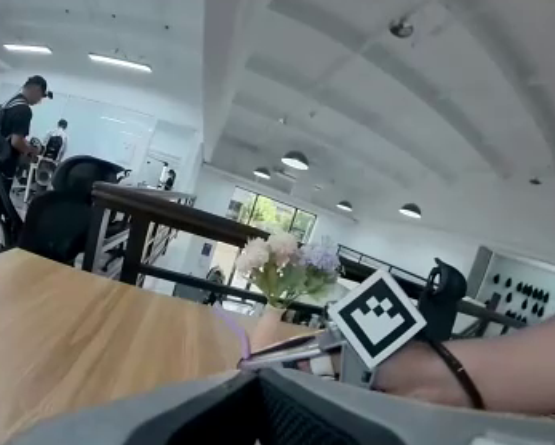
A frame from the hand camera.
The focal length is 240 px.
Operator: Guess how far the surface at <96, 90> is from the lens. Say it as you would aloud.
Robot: Fourteen feet.
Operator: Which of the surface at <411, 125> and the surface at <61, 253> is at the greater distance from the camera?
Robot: The surface at <411, 125>.
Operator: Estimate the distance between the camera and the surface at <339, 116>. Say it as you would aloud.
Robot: Seventeen feet.
